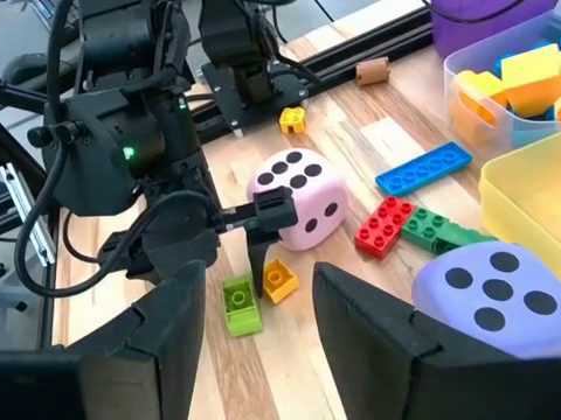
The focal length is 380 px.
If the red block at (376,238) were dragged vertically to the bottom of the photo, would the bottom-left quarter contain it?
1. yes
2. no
2
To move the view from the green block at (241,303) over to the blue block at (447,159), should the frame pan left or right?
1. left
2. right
2
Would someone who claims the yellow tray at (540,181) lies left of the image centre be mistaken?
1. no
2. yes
2
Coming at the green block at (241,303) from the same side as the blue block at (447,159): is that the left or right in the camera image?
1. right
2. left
1
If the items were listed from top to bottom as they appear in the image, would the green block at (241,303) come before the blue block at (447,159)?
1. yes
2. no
2
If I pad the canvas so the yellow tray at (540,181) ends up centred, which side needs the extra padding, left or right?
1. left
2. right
2
